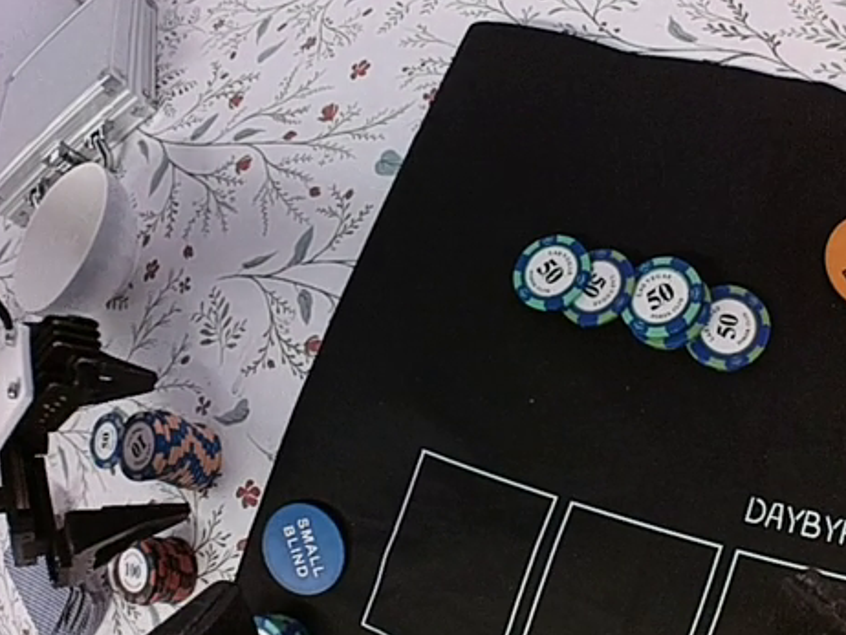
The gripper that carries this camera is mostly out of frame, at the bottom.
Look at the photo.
In 3D, how far are the fingertips from the floral cloth at 303,70, in mm? A rough figure will do.
=> 440
sideways offset the smooth white bowl at 77,257 vs gripper
(in mm) A rough figure will do.
=> 296 to the left
gripper has to go right for the blue button at 303,537?
=> No.
Moving forward 600 mm along where it's aimed, does the hand stay short of the smooth white bowl at 77,257?
=> No.
How far ahead along the tool axis is the blue button at 303,537 from the TCP, in mm? A rough figure will do.
=> 151
